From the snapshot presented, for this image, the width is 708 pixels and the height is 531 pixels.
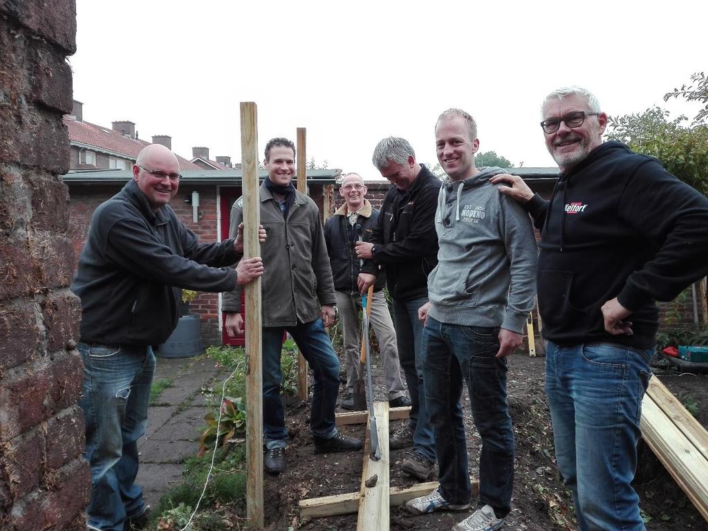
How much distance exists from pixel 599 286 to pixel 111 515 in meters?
2.72

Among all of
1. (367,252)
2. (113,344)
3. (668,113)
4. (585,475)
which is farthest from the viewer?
(668,113)

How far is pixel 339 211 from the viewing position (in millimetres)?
5508

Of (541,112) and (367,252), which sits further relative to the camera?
(367,252)

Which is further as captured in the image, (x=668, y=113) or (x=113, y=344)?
(x=668, y=113)

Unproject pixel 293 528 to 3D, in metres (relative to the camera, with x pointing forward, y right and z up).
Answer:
(3.02, -0.35, -1.50)

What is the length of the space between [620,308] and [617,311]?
15 mm

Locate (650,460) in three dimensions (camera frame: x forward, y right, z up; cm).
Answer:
(469, 263, -173)

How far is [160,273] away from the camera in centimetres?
283

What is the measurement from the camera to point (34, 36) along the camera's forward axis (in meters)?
1.42

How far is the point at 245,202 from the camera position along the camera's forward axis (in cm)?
295

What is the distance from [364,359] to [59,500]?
3.61 metres

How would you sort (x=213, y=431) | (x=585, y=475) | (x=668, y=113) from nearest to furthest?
1. (x=585, y=475)
2. (x=213, y=431)
3. (x=668, y=113)

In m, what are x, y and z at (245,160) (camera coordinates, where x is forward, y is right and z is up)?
(2.91, -0.60, 0.58)

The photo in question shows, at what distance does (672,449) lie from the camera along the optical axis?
4.01m

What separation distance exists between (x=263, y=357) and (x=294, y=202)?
114 cm

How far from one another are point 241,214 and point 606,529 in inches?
113

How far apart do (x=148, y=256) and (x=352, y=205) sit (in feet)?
9.44

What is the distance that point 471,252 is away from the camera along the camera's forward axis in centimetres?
261

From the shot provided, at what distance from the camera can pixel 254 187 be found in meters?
2.91

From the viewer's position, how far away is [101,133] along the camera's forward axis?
3694 centimetres

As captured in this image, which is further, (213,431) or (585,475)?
(213,431)

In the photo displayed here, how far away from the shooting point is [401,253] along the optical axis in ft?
11.3
